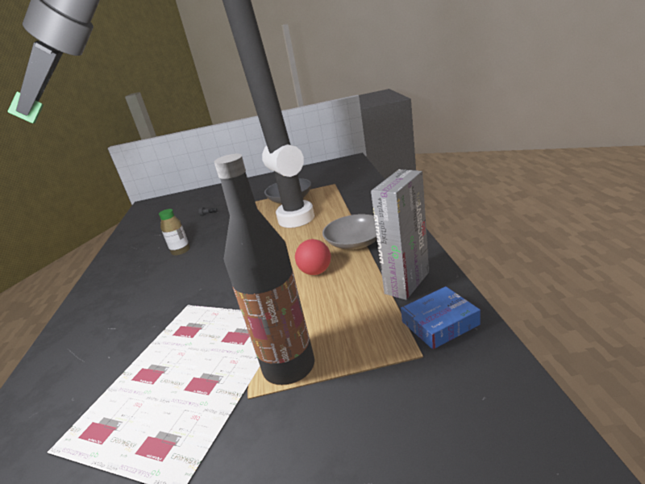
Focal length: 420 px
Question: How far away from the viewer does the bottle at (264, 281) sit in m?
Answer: ~0.47 meters

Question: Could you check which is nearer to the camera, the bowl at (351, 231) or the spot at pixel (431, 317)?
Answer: the spot at pixel (431, 317)

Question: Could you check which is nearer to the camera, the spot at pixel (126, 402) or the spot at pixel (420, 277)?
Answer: the spot at pixel (126, 402)

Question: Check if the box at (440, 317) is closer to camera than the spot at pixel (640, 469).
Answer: yes

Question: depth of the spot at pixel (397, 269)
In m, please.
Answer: ~0.64 meters

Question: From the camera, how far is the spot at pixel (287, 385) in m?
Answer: ~0.55 meters

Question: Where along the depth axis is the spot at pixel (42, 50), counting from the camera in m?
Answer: ~0.58 meters

